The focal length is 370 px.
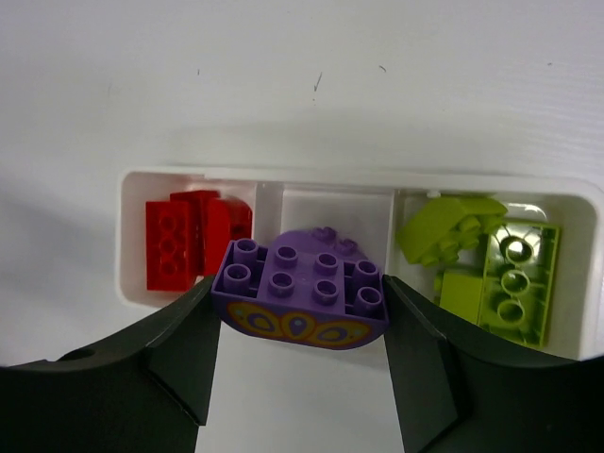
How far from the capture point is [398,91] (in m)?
0.235

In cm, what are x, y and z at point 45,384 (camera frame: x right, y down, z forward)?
(-3.3, 2.0, 4.7)

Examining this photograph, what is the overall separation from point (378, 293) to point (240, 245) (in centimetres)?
5.6

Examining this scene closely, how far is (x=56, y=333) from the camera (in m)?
0.385

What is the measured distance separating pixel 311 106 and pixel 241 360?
0.201 meters

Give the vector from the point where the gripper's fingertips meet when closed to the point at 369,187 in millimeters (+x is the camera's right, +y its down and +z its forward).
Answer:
(34, -44, 41)

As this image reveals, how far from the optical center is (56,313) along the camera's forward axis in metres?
0.384

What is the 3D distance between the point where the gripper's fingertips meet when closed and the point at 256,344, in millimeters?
157

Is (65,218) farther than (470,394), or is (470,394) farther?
(65,218)

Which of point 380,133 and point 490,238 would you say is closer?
point 490,238

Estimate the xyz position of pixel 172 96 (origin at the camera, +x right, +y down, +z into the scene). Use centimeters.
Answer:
(-11.4, -11.2, 30.9)

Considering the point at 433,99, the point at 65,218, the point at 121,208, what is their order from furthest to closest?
the point at 65,218
the point at 121,208
the point at 433,99

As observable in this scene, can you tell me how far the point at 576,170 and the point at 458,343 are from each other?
6.85 inches

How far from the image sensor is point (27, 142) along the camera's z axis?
15.37 inches

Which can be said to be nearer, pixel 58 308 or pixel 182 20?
pixel 182 20

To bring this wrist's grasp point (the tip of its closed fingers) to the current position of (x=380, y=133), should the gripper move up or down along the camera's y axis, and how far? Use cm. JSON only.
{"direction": "up", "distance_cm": 8.5}

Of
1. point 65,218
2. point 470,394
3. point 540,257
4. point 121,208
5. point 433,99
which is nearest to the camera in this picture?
point 470,394

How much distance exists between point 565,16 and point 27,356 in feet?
1.832

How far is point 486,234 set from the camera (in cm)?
19.6

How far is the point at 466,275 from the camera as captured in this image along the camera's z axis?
19.5cm

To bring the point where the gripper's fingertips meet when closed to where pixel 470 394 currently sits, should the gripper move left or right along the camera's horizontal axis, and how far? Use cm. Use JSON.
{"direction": "right", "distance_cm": 3.3}

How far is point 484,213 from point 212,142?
208mm

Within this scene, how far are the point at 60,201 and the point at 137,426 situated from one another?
37.8cm

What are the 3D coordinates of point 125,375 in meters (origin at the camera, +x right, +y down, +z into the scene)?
(-0.033, 0.026, 0.067)

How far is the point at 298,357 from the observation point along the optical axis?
0.893ft

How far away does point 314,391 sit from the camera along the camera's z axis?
268mm

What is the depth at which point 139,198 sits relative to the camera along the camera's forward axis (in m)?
0.266
